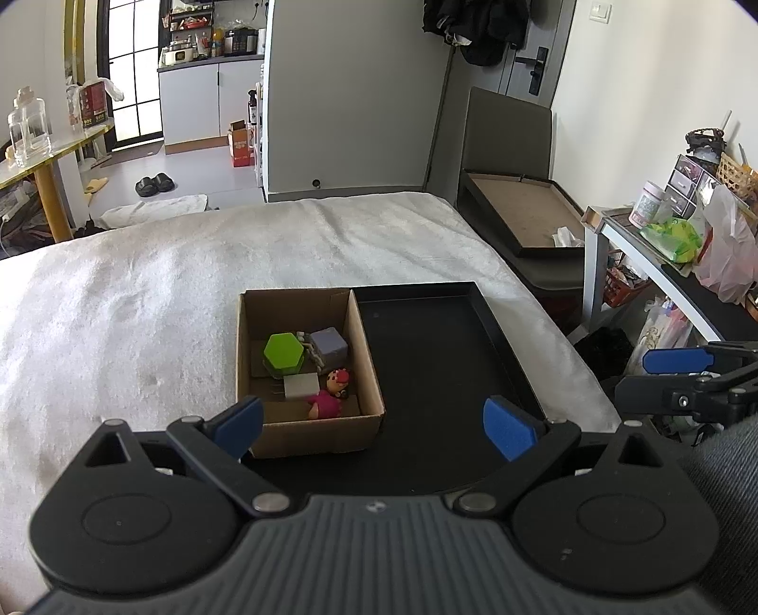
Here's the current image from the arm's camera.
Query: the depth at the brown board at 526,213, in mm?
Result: 919 mm
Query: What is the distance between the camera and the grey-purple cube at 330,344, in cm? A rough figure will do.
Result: 45 cm
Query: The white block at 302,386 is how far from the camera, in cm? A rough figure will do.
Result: 43 cm
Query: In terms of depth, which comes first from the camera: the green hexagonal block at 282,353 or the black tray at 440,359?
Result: the green hexagonal block
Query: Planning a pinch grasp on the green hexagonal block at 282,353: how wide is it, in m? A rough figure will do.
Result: 0.05 m
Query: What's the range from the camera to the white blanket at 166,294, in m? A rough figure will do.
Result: 0.57 m
